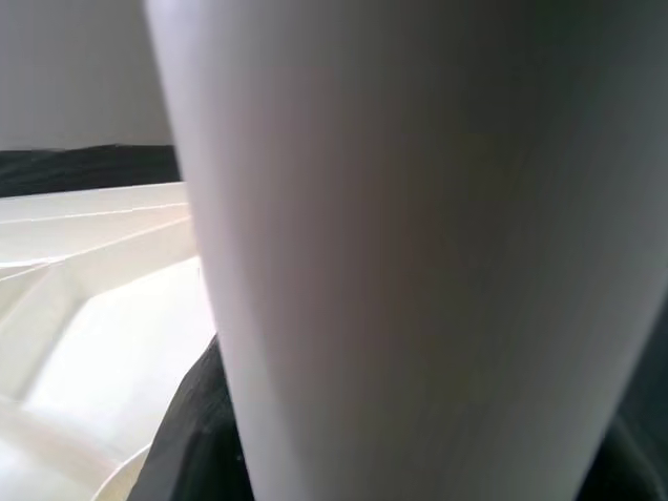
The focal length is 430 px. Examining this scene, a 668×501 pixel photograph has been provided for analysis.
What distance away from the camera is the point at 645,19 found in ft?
0.12

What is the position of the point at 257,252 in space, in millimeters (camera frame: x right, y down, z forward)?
(-9, 0, 51)

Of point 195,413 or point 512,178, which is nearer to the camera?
point 512,178

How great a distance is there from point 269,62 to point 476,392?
45 millimetres

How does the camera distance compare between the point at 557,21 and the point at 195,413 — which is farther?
the point at 195,413

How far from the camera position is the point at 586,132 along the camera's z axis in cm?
4.2

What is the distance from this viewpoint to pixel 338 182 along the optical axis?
0.04 m

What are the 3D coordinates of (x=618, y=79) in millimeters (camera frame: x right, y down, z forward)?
(27, -16, 40)

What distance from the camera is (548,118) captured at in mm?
41

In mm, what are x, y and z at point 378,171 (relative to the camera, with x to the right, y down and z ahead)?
(5, -8, 43)

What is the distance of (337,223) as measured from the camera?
0.151ft

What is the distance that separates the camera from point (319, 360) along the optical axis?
0.173ft

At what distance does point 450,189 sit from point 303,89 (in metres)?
0.02

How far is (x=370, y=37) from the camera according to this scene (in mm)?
39

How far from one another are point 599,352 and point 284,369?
4.1 cm

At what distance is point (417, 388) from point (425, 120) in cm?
3.2

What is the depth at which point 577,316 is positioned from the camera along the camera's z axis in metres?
0.05

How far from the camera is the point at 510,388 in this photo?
0.174 ft
